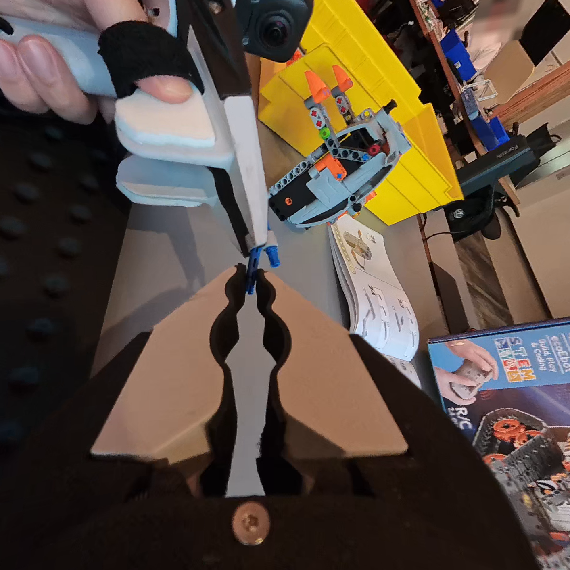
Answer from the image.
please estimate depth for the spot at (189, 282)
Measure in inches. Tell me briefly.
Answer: The spot at (189, 282) is at a depth of 8.7 in.
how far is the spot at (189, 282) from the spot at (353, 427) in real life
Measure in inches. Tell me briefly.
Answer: The straight-line distance between the spot at (353, 427) and the spot at (189, 282) is 6.9 in.
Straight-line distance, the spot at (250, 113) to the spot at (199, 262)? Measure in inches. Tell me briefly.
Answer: Taking depth into account, the spot at (250, 113) and the spot at (199, 262) are 4.6 in apart.
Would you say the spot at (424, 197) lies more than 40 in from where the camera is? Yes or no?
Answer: no
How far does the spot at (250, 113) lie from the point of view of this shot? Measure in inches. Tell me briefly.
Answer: The spot at (250, 113) appears at a camera distance of 5.7 in.
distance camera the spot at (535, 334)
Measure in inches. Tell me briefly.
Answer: The depth of the spot at (535, 334) is 14.8 in.
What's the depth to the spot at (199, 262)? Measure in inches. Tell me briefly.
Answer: Looking through the camera, the spot at (199, 262) is about 9.2 in away.
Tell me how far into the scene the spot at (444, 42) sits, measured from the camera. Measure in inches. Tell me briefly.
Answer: From the viewpoint of this photo, the spot at (444, 42) is 97.0 in away.
